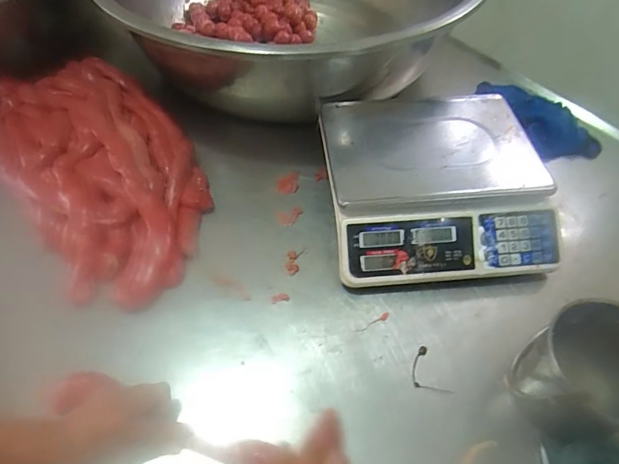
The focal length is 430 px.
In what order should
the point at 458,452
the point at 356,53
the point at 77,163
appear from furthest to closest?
the point at 77,163, the point at 356,53, the point at 458,452

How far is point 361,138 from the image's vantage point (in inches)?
26.78

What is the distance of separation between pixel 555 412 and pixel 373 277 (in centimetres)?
26.9

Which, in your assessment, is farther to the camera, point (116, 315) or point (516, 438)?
point (116, 315)

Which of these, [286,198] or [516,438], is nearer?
[516,438]

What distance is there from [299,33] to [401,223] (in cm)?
62.3

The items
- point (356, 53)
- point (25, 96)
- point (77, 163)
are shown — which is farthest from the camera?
point (25, 96)

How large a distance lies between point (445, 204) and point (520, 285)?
0.173 metres

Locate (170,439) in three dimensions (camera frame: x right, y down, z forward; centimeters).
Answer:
(-15.7, 23.5, 48.8)

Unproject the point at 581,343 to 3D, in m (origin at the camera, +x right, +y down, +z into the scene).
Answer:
(0.312, 0.128, 0.494)

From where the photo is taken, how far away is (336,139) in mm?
685

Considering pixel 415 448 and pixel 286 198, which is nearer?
pixel 415 448

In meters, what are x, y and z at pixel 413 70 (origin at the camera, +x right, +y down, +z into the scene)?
(0.197, -0.305, 0.814)

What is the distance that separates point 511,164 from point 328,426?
46.0 centimetres

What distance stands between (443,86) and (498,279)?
55.2cm

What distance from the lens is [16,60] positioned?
937 mm

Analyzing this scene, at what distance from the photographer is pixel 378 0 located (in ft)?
3.419

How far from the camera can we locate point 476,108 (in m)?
0.714

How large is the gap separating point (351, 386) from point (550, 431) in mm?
236

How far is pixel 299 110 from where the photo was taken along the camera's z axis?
2.531 feet

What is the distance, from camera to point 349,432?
52.4 cm

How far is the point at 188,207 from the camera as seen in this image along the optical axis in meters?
0.718

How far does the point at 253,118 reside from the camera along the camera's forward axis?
84.0cm
